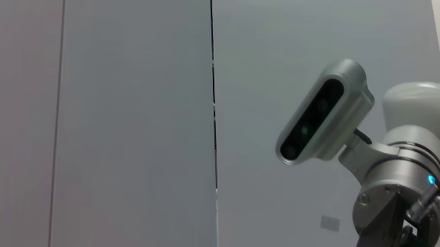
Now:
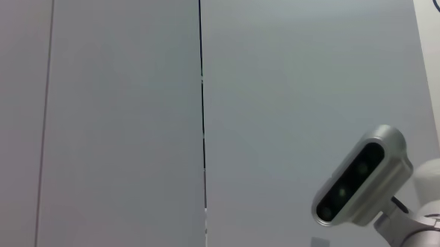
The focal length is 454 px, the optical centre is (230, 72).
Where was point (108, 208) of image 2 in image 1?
[121, 187]
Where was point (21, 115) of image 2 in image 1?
[34, 94]
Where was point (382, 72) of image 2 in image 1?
[395, 53]
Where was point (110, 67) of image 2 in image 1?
[121, 48]
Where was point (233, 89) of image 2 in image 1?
[244, 71]
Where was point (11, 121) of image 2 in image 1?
[25, 100]
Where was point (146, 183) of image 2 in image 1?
[158, 163]
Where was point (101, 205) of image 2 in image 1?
[114, 184]
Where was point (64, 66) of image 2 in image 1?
[76, 47]
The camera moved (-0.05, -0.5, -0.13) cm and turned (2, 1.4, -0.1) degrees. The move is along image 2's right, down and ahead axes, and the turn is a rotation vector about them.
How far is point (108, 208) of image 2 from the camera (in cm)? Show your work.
Match in image 1: (121, 187)
Lens distortion: small
Corrected for the turn = (121, 187) rotated by (-2, -1.4, 0.1) degrees = (108, 205)
Parallax in y = 205 − 208 = -3 px, too small to triangulate
Depth by eye ≈ 55.8 cm
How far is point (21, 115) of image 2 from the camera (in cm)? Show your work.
Match in image 1: (34, 94)
Lens distortion: small
Corrected for the turn = (34, 94) rotated by (-2, -1.4, 0.1) degrees = (20, 110)
Parallax in y = 110 − 115 = -5 px, too small to triangulate
Depth by eye ≈ 45.3 cm
